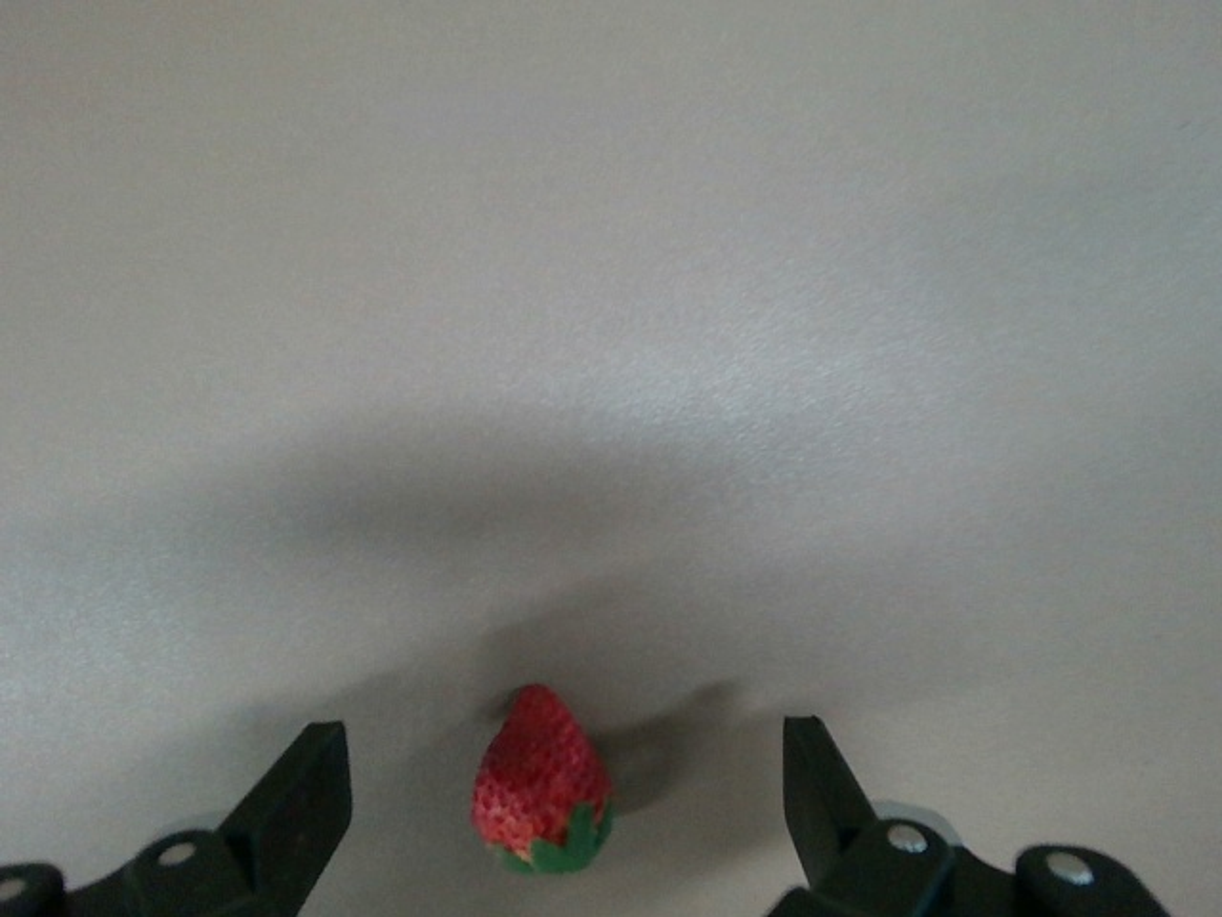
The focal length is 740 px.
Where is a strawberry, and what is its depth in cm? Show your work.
Pixel: (541, 801)
Edge pixels: (508, 865), (582, 728)
Apparent size = √((582 - 508)² + (865 - 728)²) = 156 px
Physical size ≈ 3.2 cm
Depth = focal length · physical size / apparent size = 740 · 3.2 / 156 = 15.2 cm
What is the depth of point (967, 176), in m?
0.180
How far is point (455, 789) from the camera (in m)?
0.179
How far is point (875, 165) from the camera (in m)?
0.179
